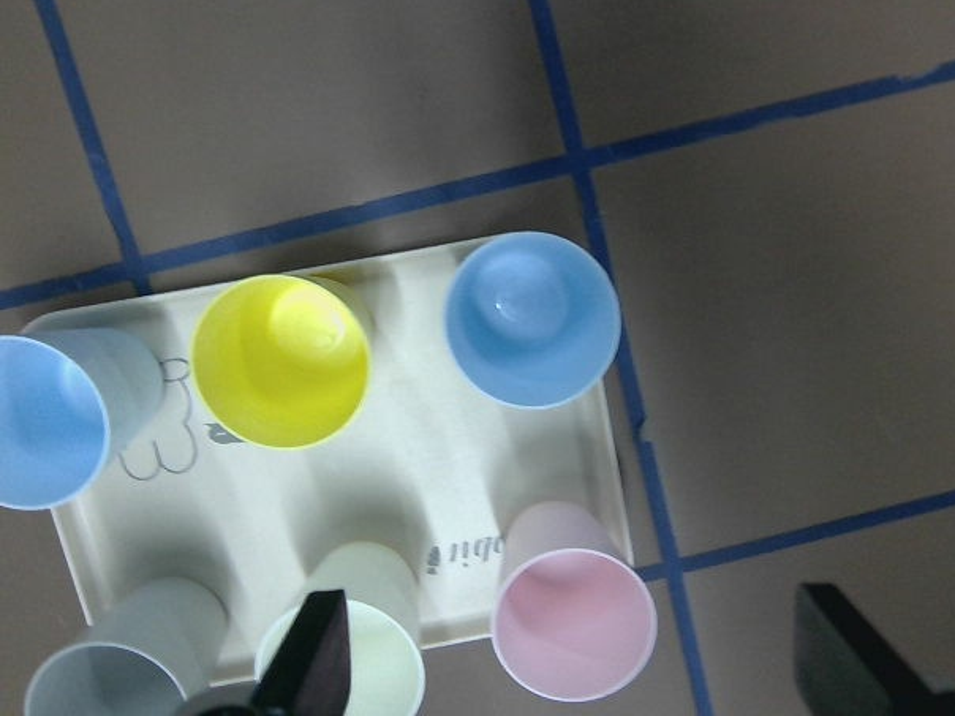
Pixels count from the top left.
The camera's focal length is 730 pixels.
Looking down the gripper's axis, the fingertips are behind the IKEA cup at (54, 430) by 167 mm.
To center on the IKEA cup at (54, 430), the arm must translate left.
